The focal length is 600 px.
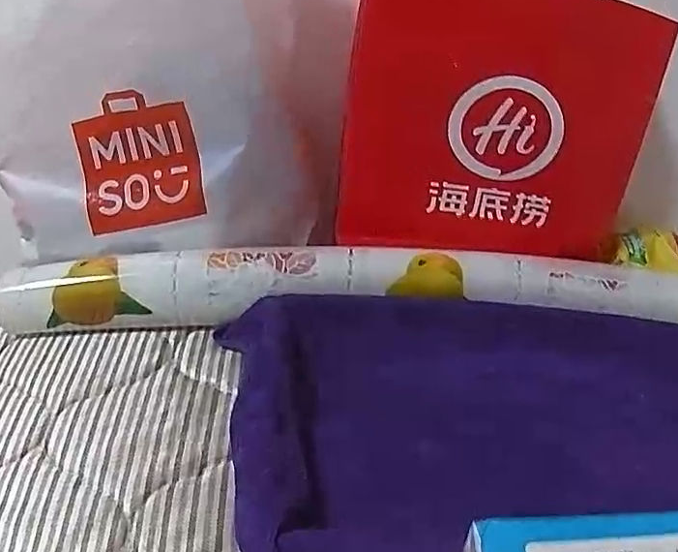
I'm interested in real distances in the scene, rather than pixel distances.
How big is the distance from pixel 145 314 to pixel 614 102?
37.5 cm

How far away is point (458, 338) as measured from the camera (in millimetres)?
424

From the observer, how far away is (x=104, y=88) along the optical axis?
14.50 inches

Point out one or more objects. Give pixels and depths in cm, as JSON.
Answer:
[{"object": "red paper bag", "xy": [504, 105], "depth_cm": 40.9}, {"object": "bed", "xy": [56, 520], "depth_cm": 29.5}]

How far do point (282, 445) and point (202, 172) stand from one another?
0.20 meters

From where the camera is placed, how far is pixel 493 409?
37.9 cm

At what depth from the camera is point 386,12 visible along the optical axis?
1.233 feet

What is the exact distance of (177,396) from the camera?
383 millimetres

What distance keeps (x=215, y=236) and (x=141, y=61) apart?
14.1 centimetres

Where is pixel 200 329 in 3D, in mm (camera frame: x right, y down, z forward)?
(-106, 37, 448)

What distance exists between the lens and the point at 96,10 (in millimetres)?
329

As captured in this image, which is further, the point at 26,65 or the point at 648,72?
the point at 648,72

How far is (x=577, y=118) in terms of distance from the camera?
16.22 inches

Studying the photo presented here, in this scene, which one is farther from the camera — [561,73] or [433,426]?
[561,73]

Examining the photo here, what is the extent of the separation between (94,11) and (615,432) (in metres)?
0.45

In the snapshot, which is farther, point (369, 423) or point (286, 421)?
point (369, 423)

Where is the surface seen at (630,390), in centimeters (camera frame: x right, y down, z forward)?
(22.0, 8.0, 40.6)

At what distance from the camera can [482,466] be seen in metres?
0.34
